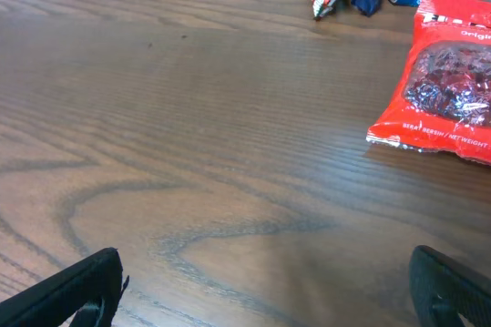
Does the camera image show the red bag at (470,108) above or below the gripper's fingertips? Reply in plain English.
The red bag at (470,108) appears above the gripper's fingertips in the camera image.
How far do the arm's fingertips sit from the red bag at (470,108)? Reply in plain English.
The distance from the fingertips to the red bag at (470,108) is 6.7 in.
